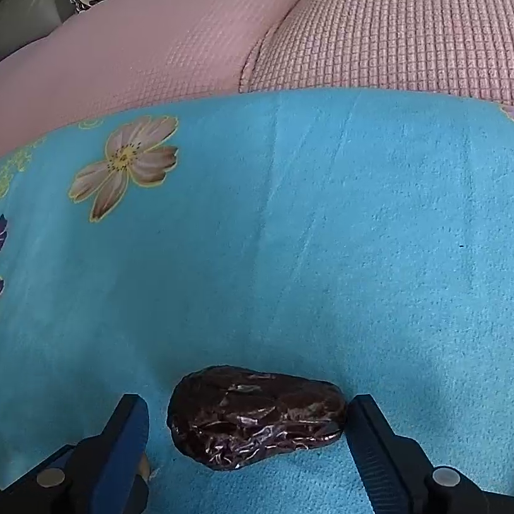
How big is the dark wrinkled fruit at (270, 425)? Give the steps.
Physical size ≈ 5.3 cm
Edge pixels: (166, 409), (340, 436)
Size in the image = √((340 - 166)² + (436 - 409)²) = 176 px
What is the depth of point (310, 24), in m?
0.245
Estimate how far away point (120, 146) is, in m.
0.234
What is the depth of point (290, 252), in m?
0.152
